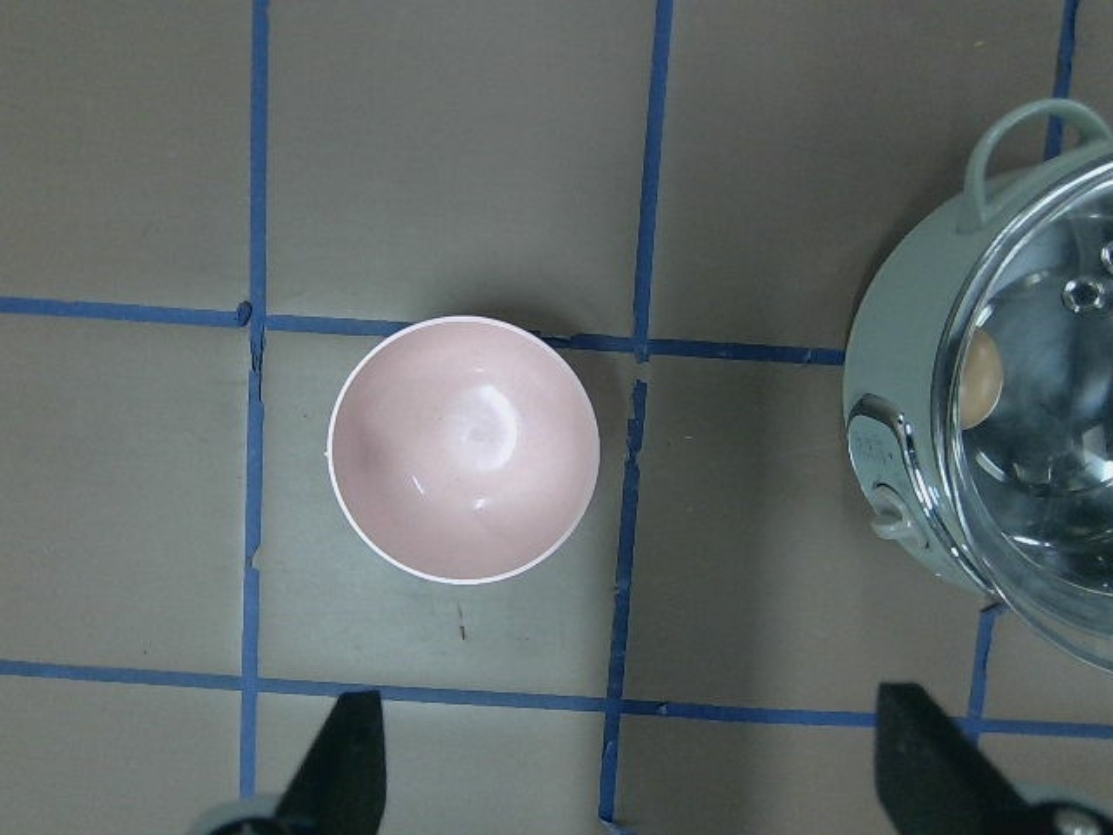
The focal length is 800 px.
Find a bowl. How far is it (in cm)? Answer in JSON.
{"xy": [461, 453], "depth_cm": 50.5}
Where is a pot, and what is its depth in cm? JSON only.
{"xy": [979, 378], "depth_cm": 43.1}
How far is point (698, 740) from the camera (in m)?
0.533
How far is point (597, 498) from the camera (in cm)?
51.4
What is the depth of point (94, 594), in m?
0.520
